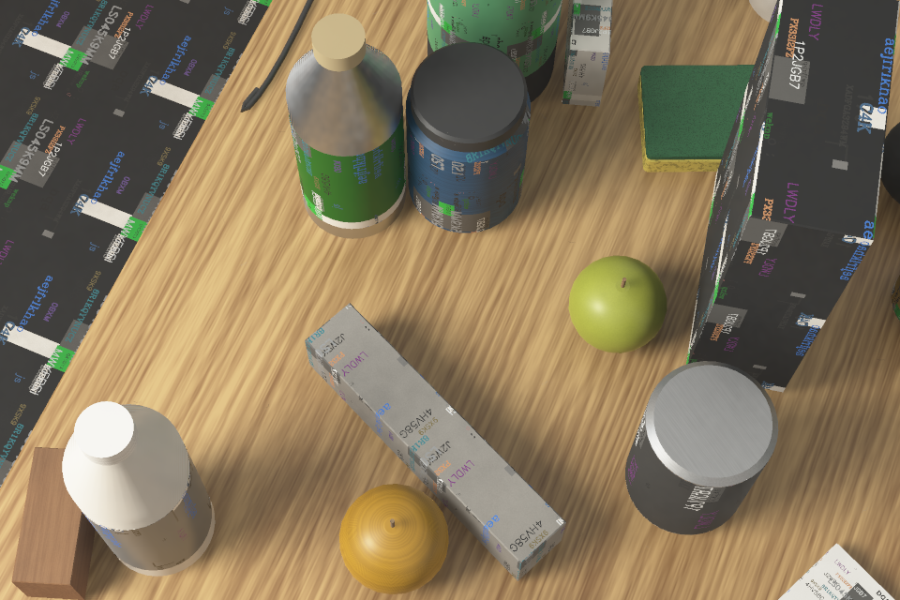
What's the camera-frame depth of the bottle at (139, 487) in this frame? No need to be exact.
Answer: 81 centimeters
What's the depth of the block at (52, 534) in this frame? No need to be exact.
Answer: 91 centimeters
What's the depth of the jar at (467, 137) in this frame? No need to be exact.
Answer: 92 centimeters
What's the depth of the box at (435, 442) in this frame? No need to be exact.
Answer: 93 centimeters
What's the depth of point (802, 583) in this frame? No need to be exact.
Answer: 93 centimeters
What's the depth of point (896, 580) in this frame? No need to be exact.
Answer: 94 centimeters
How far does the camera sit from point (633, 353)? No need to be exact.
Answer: 100 centimeters
